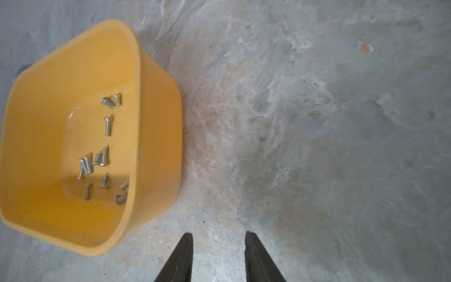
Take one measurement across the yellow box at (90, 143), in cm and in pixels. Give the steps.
Real size ~ 16.4 cm
Edges: (89, 255), (92, 27)
Size in the image = sqrt((92 - 89)**2 + (255 - 27)**2) = 228 px
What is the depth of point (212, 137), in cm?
15.3
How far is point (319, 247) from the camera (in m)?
0.11
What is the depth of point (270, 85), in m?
0.13
